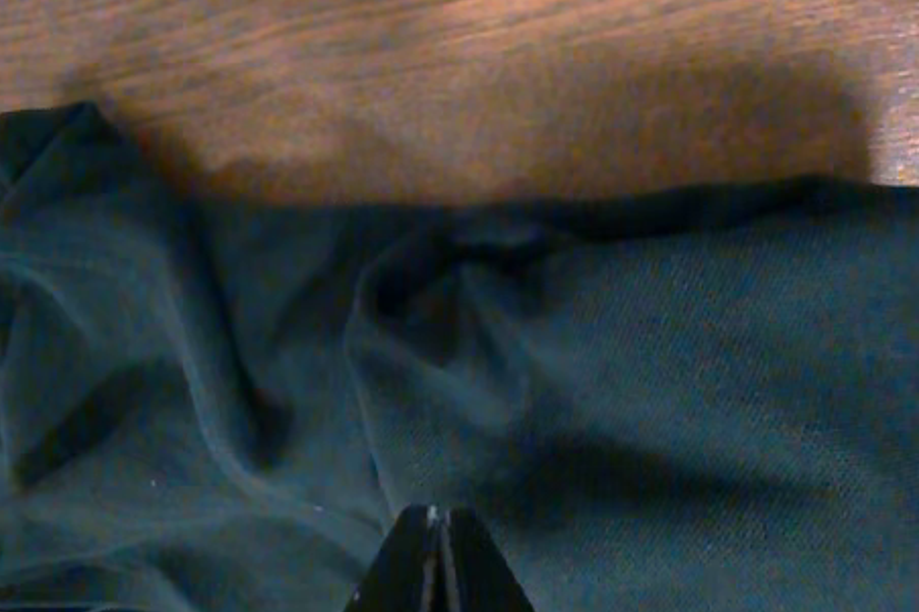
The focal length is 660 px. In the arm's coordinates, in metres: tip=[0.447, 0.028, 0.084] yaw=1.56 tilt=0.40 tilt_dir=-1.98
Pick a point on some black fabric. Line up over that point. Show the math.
Black fabric: pixel (653, 373)
Spot straight below the gripper: (520, 407)
Offset right in the picture ≈ 0.025 m
Offset up in the picture ≈ 0.010 m
Picture right, in the arm's axes = (cos(yaw), sin(yaw)) = (cos(1.56), sin(1.56)) = (0.011, 1.000)
Picture up, in the arm's axes = (-sin(yaw), cos(yaw)) = (-1.000, 0.011)
Move = offset right · picture right + offset up · picture up = 0.025 · (0.011, 1.000) + 0.010 · (-1.000, 0.011) = (-0.010, 0.025) m
Target = tip + move = (0.447, 0.028) + (-0.010, 0.025) = (0.437, 0.053) m
Length of the move = √((-0.010)² + 0.025²) = 0.027 m
Already lined up (within 0.02 m)? 0.027 ≥ 0.02, so no
